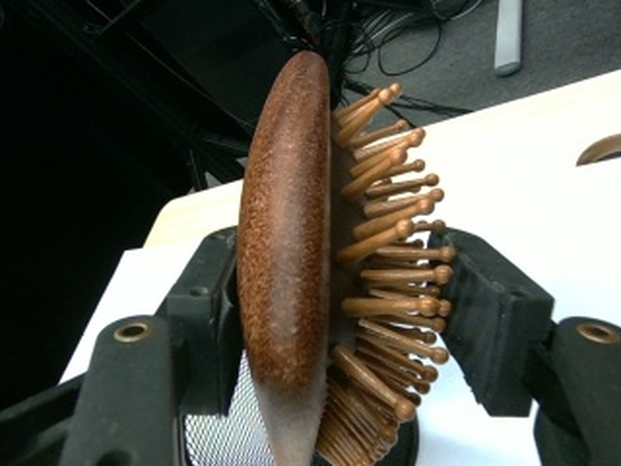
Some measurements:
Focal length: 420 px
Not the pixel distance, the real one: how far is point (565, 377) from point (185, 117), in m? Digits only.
1.58

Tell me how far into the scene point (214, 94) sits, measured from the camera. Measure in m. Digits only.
1.53

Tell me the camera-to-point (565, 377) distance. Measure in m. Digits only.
0.06

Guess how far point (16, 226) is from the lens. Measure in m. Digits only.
1.18

